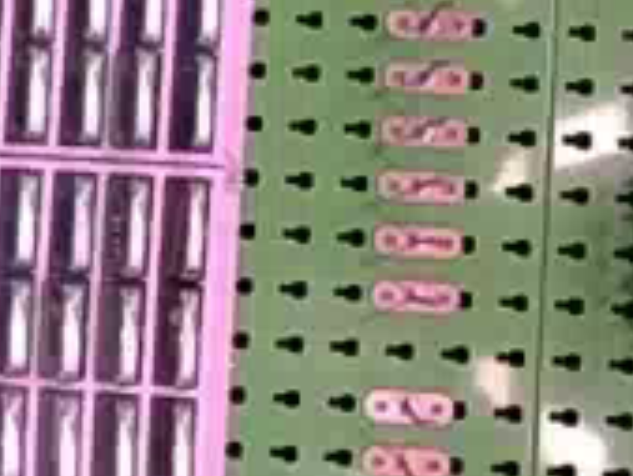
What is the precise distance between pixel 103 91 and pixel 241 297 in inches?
9.35

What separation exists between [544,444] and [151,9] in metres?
0.501

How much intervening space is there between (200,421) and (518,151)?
1.217 ft

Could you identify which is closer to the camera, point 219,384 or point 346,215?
point 219,384

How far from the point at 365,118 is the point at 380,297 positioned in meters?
0.165

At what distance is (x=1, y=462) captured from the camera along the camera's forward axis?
0.589 m

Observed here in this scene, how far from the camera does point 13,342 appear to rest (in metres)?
0.584

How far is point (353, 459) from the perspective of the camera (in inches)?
29.07

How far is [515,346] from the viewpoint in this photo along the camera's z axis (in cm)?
73.7

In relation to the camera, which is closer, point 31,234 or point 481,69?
point 31,234

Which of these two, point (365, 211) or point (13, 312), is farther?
point (365, 211)

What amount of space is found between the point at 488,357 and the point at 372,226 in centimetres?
15.6

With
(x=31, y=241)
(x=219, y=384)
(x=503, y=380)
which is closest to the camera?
(x=31, y=241)

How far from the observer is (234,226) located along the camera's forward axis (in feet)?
2.322

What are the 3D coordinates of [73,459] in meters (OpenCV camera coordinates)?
(-0.178, 0.161, 0.586)

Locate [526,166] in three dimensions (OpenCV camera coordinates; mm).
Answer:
(188, -65, 741)

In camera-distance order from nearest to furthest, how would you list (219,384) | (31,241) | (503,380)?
(31,241) < (219,384) < (503,380)

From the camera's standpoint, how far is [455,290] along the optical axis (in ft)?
2.420

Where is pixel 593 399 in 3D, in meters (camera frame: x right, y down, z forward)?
(0.245, 0.143, 0.737)

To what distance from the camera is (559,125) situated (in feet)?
2.439

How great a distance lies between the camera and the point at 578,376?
736 mm

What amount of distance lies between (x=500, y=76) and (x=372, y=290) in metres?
0.227

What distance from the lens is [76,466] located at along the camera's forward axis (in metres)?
0.583
